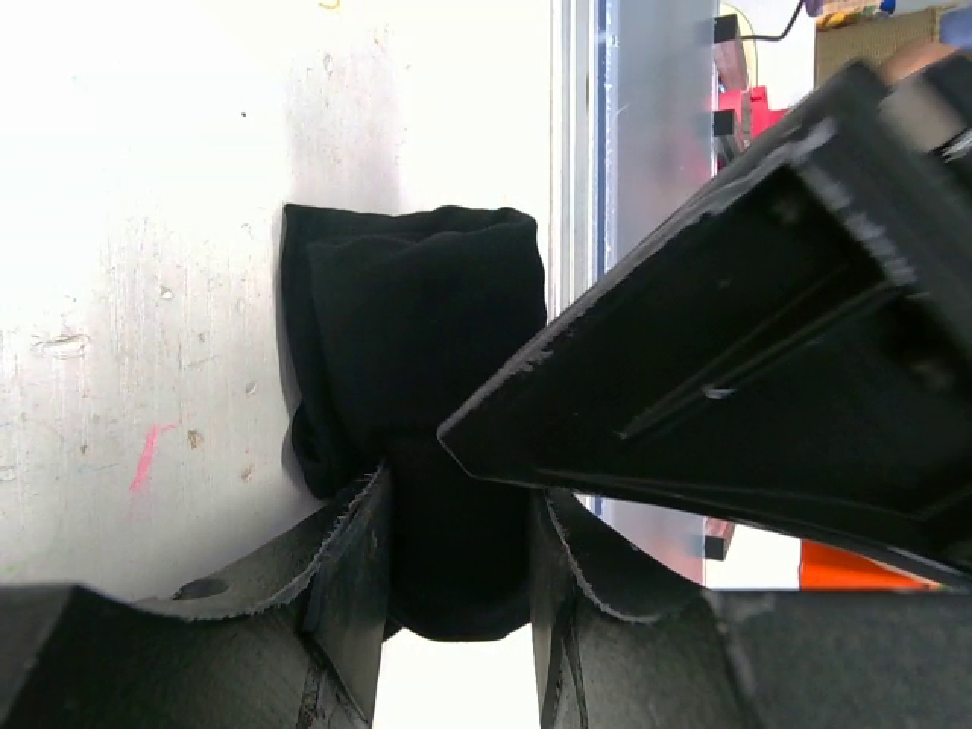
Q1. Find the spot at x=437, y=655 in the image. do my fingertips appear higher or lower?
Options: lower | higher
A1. higher

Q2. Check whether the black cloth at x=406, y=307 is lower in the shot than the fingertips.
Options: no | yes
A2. no

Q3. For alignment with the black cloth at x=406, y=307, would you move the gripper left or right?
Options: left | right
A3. left

